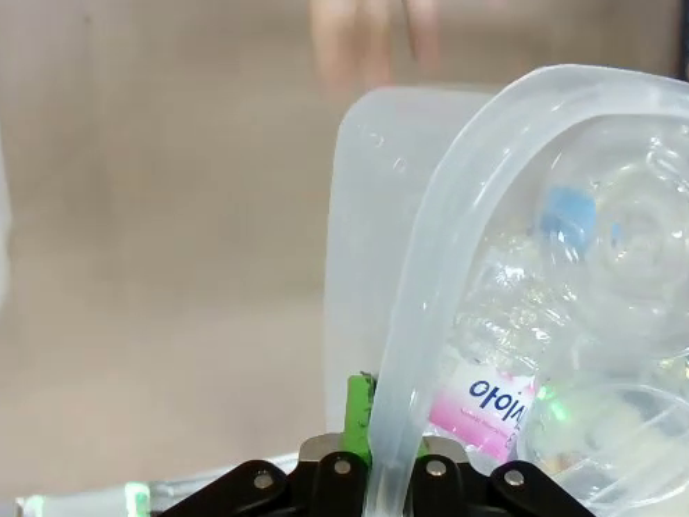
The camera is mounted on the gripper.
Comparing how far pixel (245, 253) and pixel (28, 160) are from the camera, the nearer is pixel (28, 160).
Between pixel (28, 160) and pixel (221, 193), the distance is 0.151 m.
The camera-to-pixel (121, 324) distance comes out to 0.389 m.
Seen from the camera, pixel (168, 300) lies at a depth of 0.396 m.
